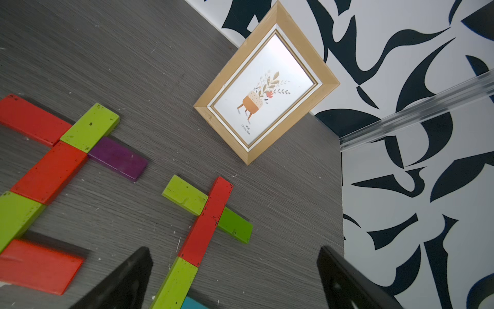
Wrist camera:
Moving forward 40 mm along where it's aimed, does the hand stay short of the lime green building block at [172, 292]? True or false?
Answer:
true
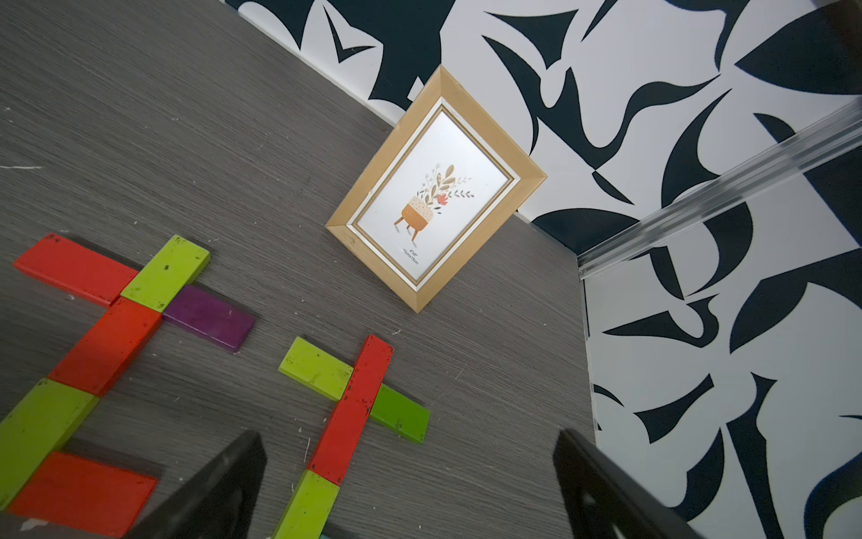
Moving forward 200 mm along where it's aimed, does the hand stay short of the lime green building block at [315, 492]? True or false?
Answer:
false
